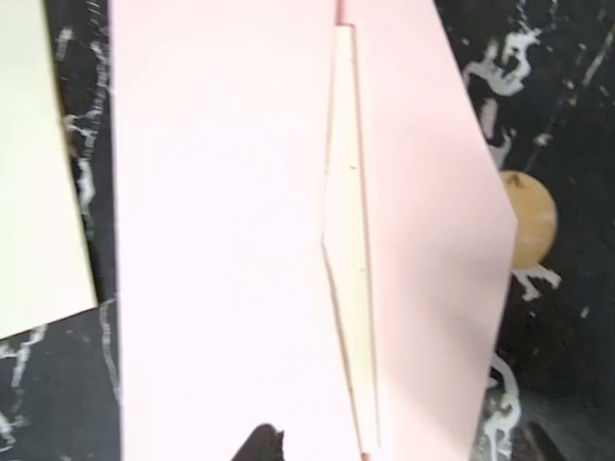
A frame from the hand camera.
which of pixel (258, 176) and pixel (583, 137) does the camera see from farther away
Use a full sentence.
Of pixel (258, 176) and pixel (583, 137), the camera is farther from pixel (258, 176).

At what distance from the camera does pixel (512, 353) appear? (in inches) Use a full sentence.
Looking through the camera, pixel (512, 353) is about 6.0 inches away.

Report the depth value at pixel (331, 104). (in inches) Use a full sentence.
From the look of it, pixel (331, 104) is 6.9 inches from the camera.

